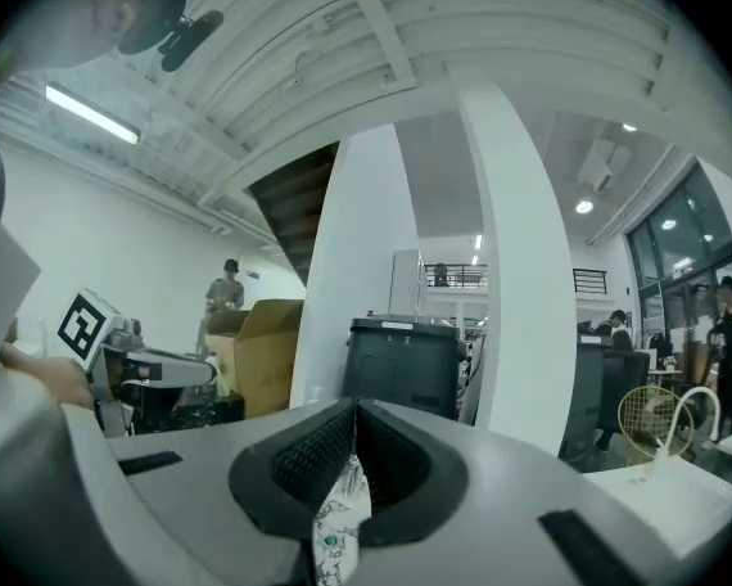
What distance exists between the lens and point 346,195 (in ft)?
3.982

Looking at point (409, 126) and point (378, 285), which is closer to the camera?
point (378, 285)

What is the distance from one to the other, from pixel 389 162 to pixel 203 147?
2.160 m

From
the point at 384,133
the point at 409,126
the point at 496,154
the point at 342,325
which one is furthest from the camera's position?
the point at 409,126

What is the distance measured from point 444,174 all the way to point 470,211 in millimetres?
1581

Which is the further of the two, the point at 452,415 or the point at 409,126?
the point at 409,126

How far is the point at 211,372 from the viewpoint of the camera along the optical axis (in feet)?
0.630

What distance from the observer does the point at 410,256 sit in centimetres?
210.5

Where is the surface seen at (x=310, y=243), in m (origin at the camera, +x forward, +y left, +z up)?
(2.381, 0.712, 0.638)

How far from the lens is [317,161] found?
1655 millimetres

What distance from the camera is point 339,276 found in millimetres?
1169

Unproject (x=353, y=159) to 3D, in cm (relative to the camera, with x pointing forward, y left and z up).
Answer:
(128.9, 8.4, 99.8)

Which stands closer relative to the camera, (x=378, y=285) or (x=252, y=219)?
(x=378, y=285)

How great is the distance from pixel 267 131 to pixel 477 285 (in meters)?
6.317

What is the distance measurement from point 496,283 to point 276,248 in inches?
155.94

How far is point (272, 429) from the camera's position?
0.065m

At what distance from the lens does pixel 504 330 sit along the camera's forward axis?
0.419 meters

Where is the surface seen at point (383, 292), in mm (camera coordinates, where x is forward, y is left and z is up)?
(1877, -170, 6)

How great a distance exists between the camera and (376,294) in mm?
1723

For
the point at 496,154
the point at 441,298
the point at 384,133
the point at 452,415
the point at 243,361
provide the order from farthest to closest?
the point at 441,298 → the point at 384,133 → the point at 243,361 → the point at 452,415 → the point at 496,154

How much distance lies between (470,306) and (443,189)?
3.518 m

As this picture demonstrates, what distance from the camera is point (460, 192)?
4209 millimetres

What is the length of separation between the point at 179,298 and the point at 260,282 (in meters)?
1.580
